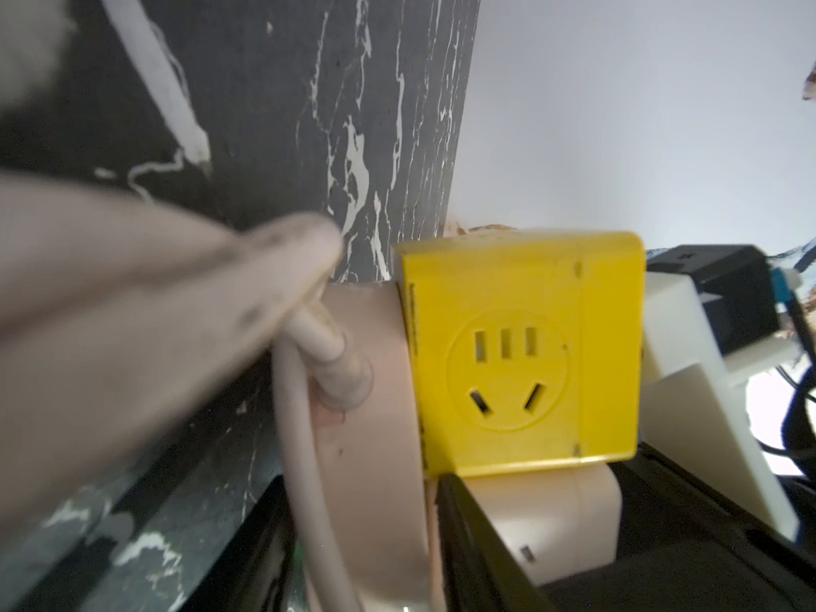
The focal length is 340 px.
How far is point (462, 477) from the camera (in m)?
0.09
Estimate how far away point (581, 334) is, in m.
0.08
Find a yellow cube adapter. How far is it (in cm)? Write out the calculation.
Location: (525, 304)
Endpoints: (411, 361), (641, 337)
Size in pixels = sqrt((641 - 411)^2 + (361 - 337)^2) = 231 px
Physical size: about 5.5 cm
Distance from the camera = focal length * physical size / size in pixels = 340 * 5.5 / 231 = 8.1 cm
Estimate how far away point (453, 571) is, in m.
0.08
